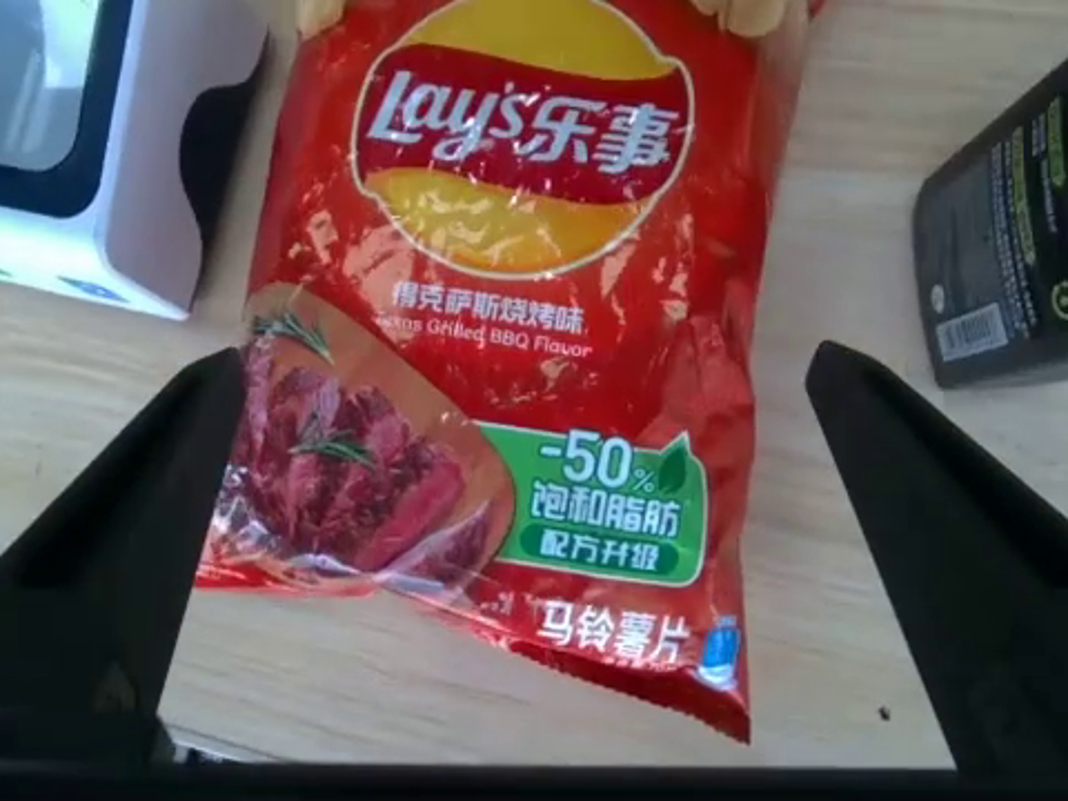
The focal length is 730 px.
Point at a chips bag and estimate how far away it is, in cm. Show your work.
Pixel: (506, 334)
Endpoints: (249, 321), (748, 368)
Apparent size = √((748 - 249)² + (368 - 321)²) = 501 px
Physical size ≈ 13.4 cm
Distance = focal length × physical size / apparent size = 730 × 13.4 / 501 = 19.5 cm
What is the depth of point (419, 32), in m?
0.195
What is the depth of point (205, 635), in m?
0.248
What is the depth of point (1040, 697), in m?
0.074
